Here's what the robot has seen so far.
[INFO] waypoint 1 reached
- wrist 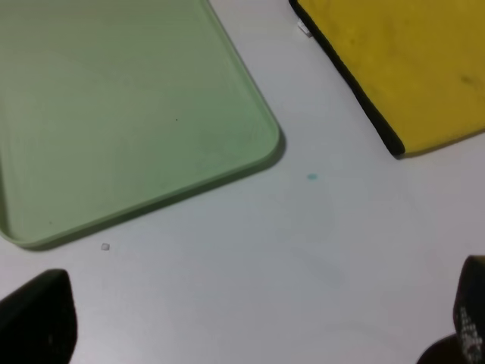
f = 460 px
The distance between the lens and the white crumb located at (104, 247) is 394mm.
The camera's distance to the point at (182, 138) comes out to 442mm.
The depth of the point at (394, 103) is 444mm.
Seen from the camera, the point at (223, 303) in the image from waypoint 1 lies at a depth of 363mm.
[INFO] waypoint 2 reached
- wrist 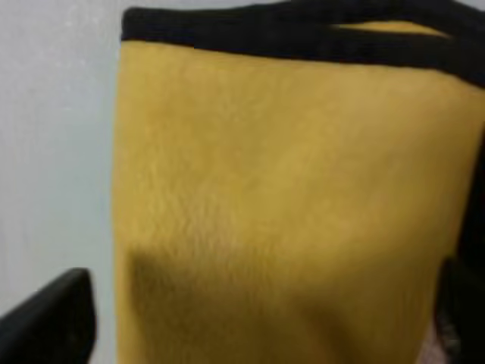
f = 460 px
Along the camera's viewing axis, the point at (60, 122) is 180mm out.
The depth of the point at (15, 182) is 186mm.
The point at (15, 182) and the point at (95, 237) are 38mm apart.
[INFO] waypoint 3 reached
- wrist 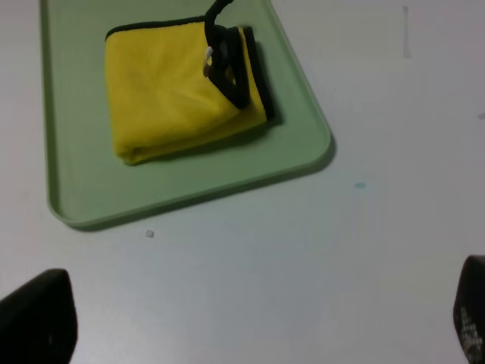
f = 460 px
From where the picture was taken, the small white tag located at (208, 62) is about 414mm away.
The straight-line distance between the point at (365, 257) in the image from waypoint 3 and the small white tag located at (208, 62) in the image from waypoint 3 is 216mm.
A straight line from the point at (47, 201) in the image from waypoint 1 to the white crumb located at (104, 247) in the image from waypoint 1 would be 72mm long.
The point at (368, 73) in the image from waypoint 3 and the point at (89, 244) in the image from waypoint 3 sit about 320mm from each other.
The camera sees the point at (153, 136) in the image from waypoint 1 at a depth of 445mm.
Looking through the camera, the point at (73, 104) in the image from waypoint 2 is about 179mm away.
